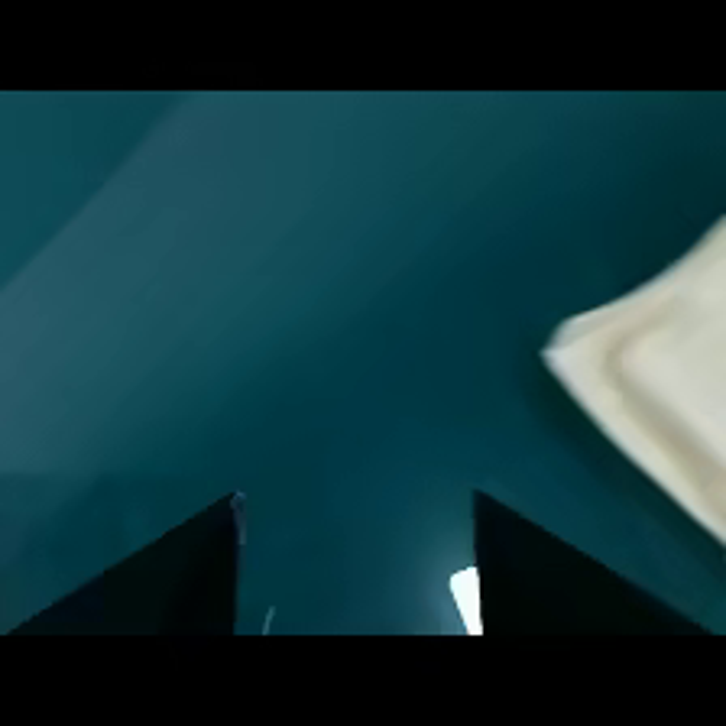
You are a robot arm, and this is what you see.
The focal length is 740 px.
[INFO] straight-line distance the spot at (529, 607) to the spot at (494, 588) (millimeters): 22
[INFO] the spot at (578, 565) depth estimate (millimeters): 129
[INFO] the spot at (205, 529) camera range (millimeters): 144
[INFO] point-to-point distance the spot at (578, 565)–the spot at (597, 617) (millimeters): 20
